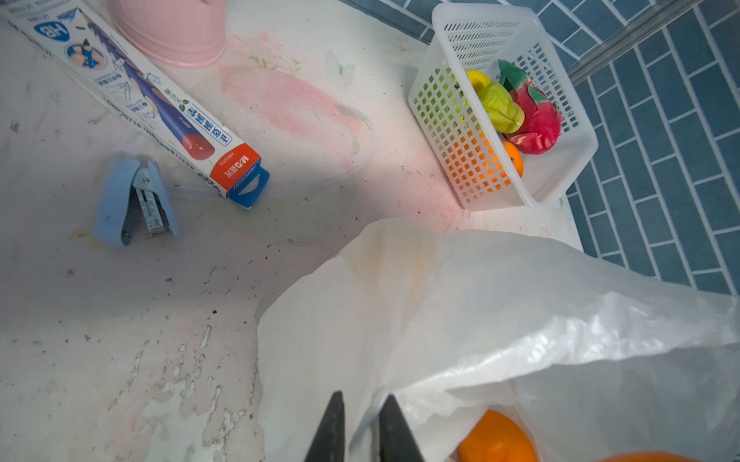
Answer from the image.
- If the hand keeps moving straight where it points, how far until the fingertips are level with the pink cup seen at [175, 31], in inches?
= 8.2
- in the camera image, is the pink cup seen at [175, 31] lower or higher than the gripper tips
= higher
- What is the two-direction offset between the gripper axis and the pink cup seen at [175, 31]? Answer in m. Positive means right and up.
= [-0.156, 0.142]
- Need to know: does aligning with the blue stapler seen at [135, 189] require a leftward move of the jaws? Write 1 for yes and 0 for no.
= 1
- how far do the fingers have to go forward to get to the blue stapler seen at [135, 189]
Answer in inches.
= 5.3
